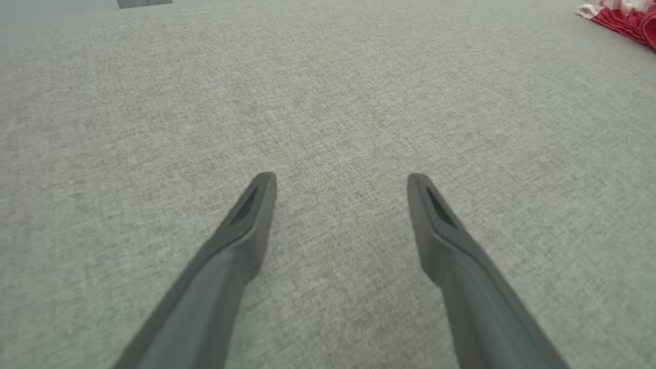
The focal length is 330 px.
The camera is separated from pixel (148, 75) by 15 cm.
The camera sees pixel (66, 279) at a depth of 9 cm.
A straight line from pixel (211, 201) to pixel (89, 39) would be 15 cm long.
